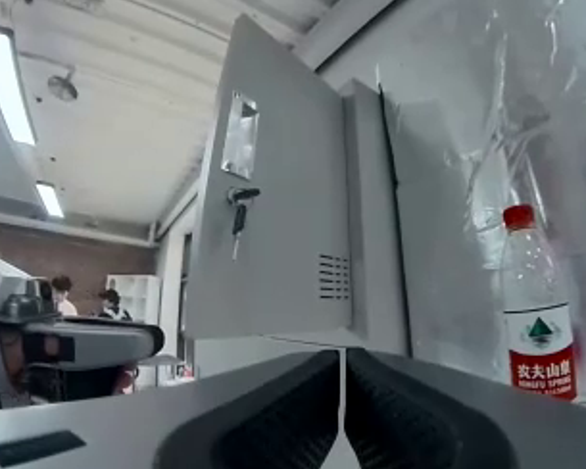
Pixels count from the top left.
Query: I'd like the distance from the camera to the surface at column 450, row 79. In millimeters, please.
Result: About 401 mm
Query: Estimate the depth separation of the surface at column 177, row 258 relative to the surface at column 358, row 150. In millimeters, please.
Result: About 3866 mm
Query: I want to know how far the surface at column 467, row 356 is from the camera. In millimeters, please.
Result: About 335 mm
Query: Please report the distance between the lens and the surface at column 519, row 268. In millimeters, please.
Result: About 232 mm
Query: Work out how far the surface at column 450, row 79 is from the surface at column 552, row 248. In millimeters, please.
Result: About 319 mm
